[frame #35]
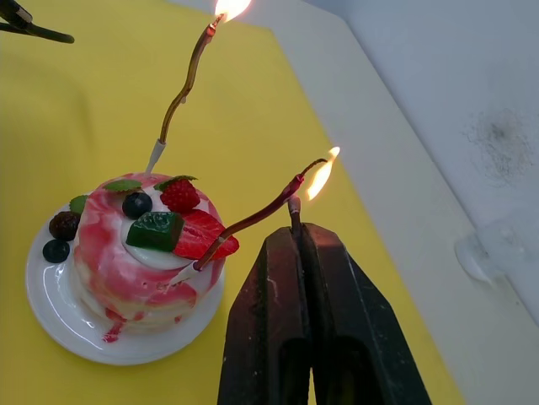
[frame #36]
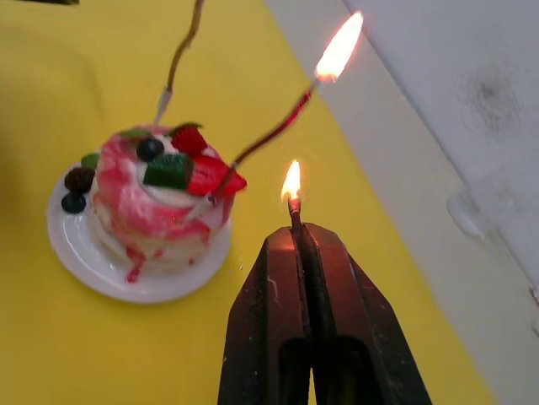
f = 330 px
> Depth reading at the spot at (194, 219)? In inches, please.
About 7.2 in
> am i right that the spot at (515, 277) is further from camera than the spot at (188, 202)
Yes
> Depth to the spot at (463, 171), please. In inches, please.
About 22.5 in
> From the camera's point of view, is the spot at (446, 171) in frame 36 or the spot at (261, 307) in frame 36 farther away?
The spot at (446, 171) in frame 36
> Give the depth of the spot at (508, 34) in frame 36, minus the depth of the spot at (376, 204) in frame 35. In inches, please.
3.0 in
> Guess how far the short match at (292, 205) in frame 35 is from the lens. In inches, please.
About 4.2 in
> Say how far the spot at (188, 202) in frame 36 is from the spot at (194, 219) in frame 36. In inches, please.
About 0.4 in
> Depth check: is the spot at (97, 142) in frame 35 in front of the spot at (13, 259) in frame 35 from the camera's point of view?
No
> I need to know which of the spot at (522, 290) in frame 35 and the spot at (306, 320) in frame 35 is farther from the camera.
The spot at (522, 290) in frame 35
